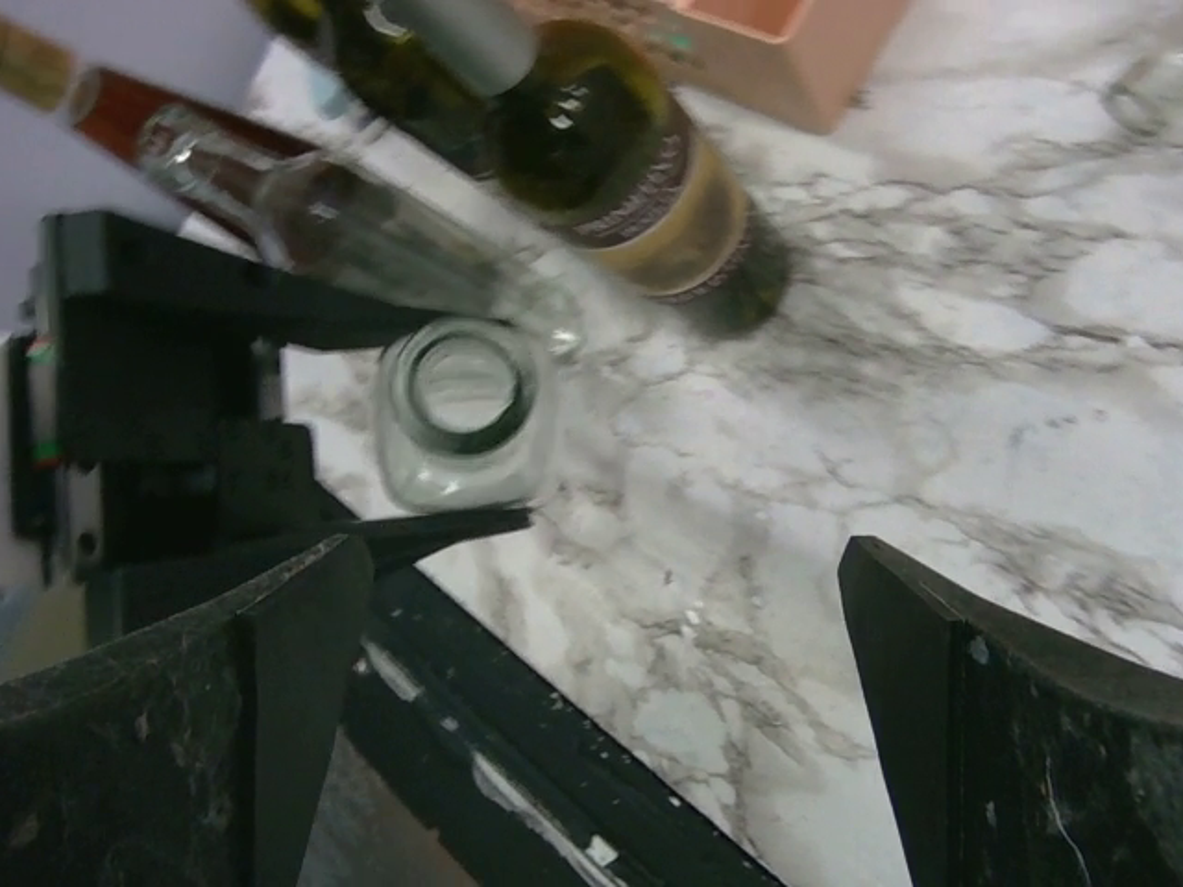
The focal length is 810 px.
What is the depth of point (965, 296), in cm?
40.2
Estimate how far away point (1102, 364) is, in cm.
36.9
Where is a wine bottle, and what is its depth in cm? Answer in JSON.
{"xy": [618, 174], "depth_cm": 29.2}
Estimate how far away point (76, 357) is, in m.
0.189
